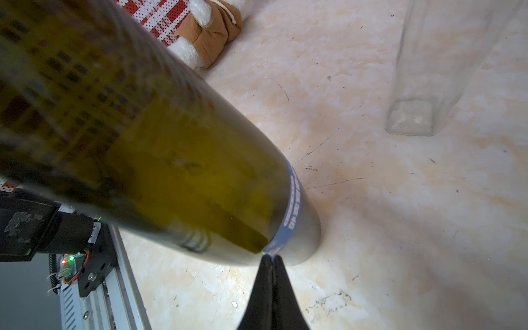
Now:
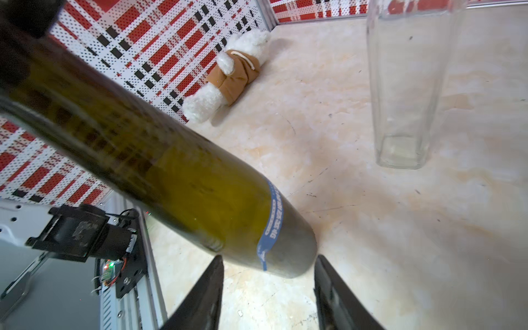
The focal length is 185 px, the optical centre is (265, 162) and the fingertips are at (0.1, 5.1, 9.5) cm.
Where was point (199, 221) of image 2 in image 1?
[175, 212]
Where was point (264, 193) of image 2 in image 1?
[279, 166]
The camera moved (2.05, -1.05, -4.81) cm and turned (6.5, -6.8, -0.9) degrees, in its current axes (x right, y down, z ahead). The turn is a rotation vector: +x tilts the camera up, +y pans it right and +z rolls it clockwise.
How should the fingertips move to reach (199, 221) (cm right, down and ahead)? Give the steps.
Match in image 1: (175, 212)
Lens distortion: small, but non-square pixels can throw off triangulation
Depth by eye ≈ 11.1 cm
Right of the camera ≈ -4.0 cm
Down from the camera ≈ 3.3 cm
From the fingertips = (right, down, depth) − fingertips = (-4.0, 3.3, 11.1) − (0.1, 5.1, 9.5) = (-4.1, -1.8, 1.6) cm
Is that point where the fingertips would close? no
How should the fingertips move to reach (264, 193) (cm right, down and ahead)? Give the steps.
Match in image 1: (279, 166)
Lens distortion: small
Without the rotation = (279, 166) rotated by (-6.5, 6.8, 0.9) degrees = (301, 188)
Shift in x = 301 − 264 = 37 px
Pixels from centre = 301 − 265 = 36 px
Depth = (focal length × move right − pixels from centre × move ahead) ÷ shift = (185 × 2.05 − 36 × (-4.81)) ÷ 37 = (379.25 − (-173.16)) ÷ 37 = 552.41 ÷ 37 = 14.9 cm
Right of the camera ≈ -0.1 cm
Down from the camera ≈ 2.3 cm
From the fingertips = (right, down, depth) − fingertips = (-0.1, 2.3, 14.9) − (0.1, 5.1, 9.5) = (-0.2, -2.8, 5.4) cm
Is that point where the fingertips would close? no
